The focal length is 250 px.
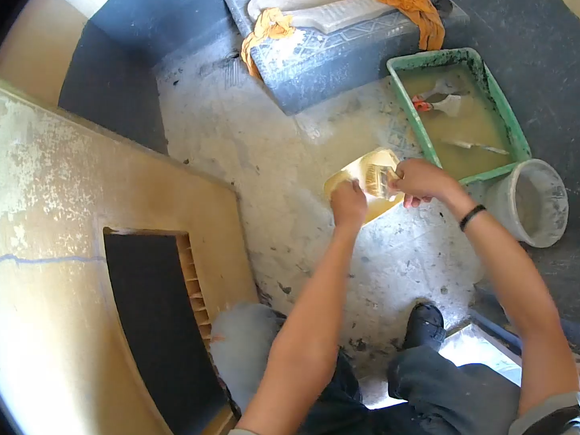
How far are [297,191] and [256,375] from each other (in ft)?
1.604

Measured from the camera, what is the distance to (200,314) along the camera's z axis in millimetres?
413

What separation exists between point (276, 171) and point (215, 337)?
49.8cm

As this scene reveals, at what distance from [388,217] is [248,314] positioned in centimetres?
45.3

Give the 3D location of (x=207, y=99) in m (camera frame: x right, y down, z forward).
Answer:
(-0.313, -0.418, 0.778)

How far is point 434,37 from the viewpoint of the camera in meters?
0.447

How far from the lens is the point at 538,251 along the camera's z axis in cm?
33.0

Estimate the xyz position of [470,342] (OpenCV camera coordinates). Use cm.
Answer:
(49.5, 36.5, 48.6)

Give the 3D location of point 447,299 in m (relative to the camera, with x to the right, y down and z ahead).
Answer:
(0.421, 0.229, 0.542)

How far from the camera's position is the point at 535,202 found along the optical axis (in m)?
0.414

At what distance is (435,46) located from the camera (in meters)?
0.472

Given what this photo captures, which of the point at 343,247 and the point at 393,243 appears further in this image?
the point at 393,243

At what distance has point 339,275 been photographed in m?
0.346

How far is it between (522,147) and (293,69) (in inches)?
24.78

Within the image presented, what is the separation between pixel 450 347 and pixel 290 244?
1.787ft

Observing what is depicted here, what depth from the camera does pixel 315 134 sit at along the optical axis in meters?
0.674

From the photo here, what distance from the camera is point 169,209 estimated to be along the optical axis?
38.2 centimetres

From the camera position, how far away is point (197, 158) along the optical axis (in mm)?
765

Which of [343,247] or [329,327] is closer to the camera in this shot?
[329,327]

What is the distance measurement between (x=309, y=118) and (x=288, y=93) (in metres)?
0.124
